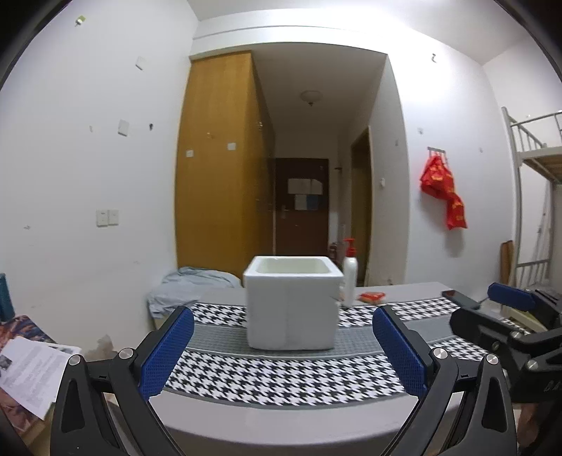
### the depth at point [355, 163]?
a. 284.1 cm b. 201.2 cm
a.

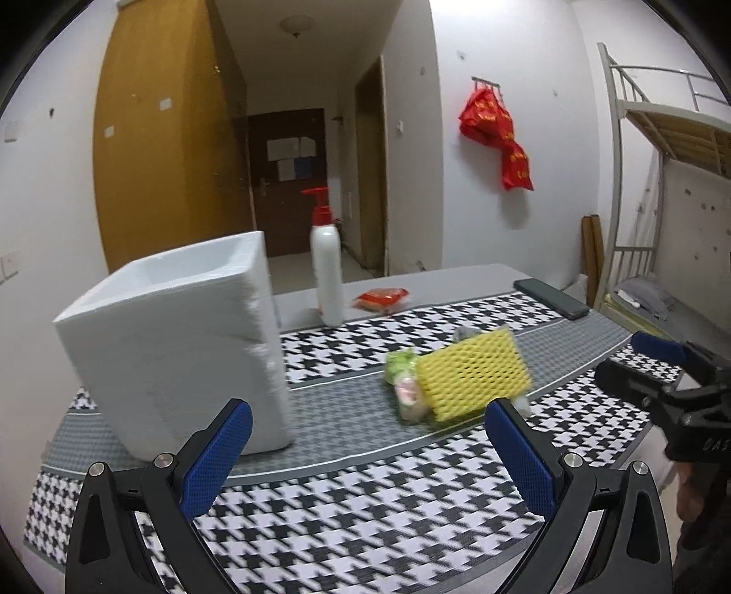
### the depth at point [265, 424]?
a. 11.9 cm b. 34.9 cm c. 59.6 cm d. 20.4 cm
d.

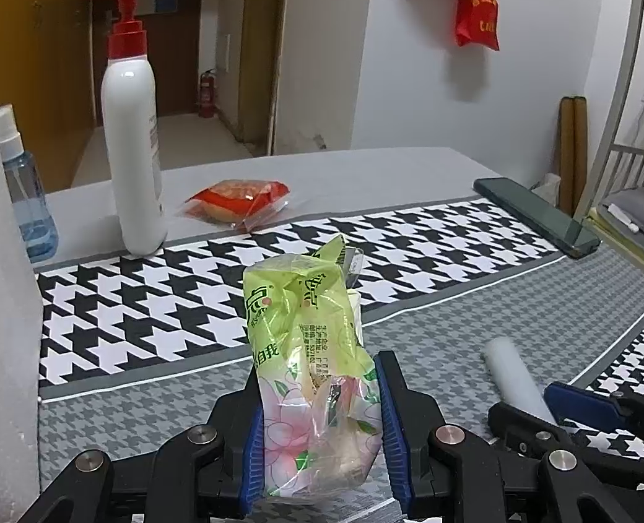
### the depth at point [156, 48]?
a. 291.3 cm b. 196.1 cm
a.

